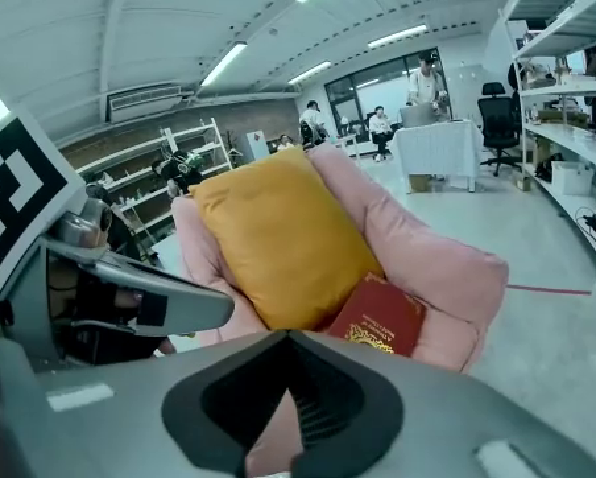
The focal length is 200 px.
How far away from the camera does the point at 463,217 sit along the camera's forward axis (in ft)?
4.930

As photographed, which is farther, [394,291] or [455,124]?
[455,124]

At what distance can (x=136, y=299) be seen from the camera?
9.2cm

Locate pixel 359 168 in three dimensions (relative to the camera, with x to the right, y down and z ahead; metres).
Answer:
(0.215, -0.247, 0.656)

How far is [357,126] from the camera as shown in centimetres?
529.3

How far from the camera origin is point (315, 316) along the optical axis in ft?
1.545

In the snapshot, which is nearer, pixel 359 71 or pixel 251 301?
pixel 251 301

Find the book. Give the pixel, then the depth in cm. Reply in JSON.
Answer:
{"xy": [380, 317], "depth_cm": 39.4}

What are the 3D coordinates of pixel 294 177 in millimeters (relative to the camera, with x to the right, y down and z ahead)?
(-9, -171, 539)

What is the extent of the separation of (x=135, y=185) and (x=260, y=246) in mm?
3894

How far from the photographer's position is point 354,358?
0.073 m

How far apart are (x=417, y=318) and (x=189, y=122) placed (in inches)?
206.58

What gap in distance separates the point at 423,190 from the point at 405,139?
71.0 cm

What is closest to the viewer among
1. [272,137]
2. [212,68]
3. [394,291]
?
[394,291]

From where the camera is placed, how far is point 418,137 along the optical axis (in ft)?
6.145

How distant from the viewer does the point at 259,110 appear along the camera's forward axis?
16.487ft

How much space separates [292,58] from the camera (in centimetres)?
377.9

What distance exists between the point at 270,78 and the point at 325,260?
5.916 meters
